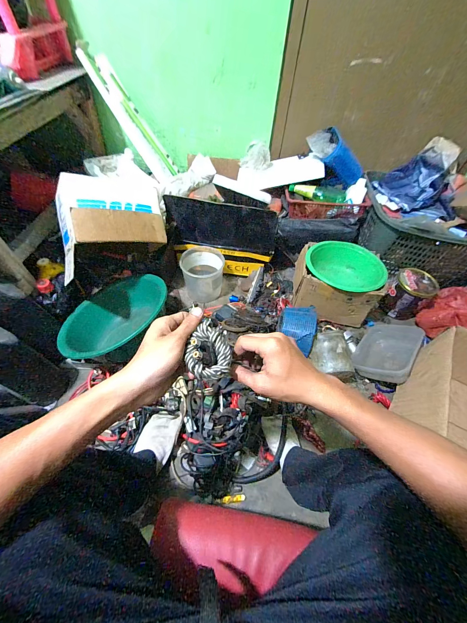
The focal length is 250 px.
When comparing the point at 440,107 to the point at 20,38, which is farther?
the point at 440,107

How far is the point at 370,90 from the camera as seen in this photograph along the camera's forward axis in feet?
3.044

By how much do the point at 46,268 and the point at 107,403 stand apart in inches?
32.56

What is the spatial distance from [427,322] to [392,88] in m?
0.882

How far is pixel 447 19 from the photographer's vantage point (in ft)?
2.532

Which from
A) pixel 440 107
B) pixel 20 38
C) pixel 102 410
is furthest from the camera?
pixel 440 107

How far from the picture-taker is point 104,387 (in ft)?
0.866

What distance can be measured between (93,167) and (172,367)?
1022 millimetres

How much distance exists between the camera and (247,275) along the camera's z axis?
109.7 cm

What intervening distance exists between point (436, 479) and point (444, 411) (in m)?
0.481

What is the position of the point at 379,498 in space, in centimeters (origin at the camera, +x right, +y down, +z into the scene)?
(19.3, 24.7, 33.0)

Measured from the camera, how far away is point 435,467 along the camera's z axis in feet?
0.806

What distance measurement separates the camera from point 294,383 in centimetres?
29.7

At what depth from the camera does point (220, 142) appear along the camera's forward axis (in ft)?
3.450

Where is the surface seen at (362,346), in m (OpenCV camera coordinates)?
(0.467, 0.127, 0.906)

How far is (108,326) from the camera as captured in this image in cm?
91.3

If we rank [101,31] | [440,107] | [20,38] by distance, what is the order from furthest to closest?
1. [440,107]
2. [101,31]
3. [20,38]

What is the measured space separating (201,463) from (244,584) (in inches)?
11.04

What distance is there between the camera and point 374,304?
0.883 m

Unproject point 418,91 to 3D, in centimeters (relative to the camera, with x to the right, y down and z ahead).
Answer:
(68.6, -81.4, 92.2)

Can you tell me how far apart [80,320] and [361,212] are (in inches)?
45.22

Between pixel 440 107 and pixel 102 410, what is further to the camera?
pixel 440 107
